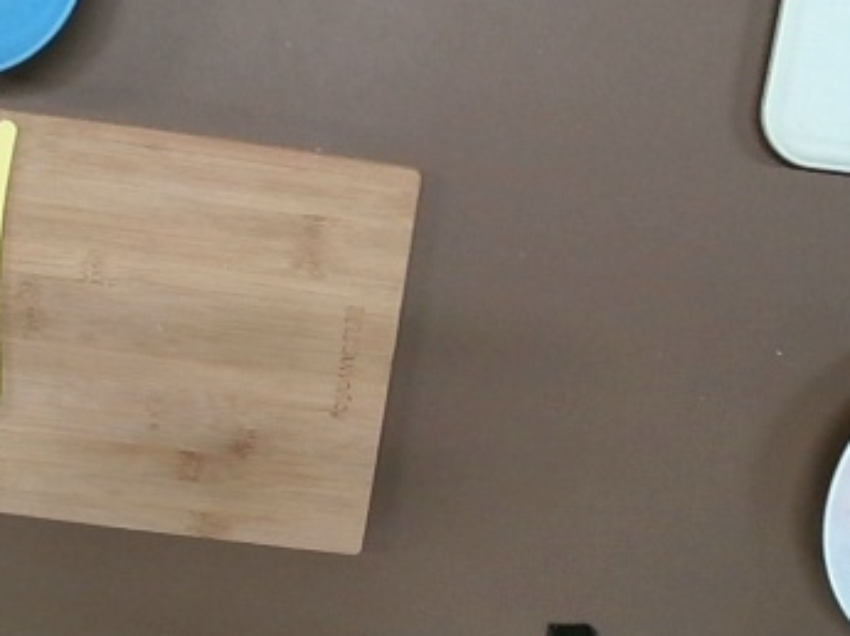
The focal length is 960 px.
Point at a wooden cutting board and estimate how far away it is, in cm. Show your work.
Position in the image: (200, 287)
Opposite edges: (82, 521), (138, 128)
Apparent size = √((138 − 82)² + (521 − 128)²) = 397 px
True size ≈ 23.6 cm
Depth = focal length × true size / apparent size = 960 × 23.6 / 397 = 57.1 cm
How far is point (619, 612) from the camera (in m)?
0.61
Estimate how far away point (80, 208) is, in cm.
54.0
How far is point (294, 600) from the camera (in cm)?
59.9
